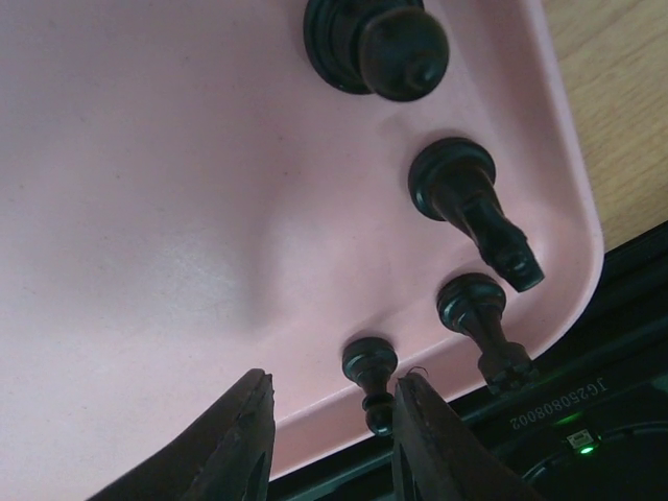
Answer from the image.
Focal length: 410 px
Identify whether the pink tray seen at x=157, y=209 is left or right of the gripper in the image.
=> left
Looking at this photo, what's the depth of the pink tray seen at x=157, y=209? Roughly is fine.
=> 3 inches
